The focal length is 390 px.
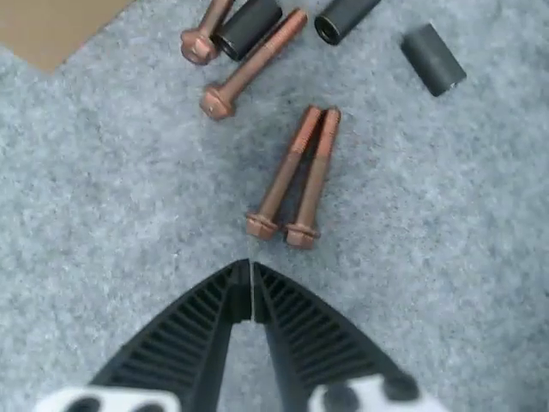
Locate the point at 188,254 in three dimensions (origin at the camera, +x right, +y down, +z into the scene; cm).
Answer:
(-4.5, 2.5, 20.5)

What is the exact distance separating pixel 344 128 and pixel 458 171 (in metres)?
0.07

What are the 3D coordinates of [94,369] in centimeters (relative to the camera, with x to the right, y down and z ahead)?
(-9.2, 8.4, 20.1)

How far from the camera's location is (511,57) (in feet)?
0.70

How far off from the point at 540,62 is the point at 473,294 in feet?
0.44

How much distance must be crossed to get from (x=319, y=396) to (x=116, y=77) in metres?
0.20

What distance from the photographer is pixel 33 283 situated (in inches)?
8.01

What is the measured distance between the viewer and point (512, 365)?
0.665 ft

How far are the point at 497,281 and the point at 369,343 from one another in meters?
0.15

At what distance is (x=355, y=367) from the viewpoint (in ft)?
0.27

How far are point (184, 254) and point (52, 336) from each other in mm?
80

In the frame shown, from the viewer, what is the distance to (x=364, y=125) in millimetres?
211

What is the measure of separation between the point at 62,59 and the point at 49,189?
7.0cm

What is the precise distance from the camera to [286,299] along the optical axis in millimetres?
112

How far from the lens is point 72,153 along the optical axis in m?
0.21

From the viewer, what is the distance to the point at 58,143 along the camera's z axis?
0.21m

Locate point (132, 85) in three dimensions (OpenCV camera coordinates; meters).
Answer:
(-0.076, -0.065, 0.211)

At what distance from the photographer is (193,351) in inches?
3.55
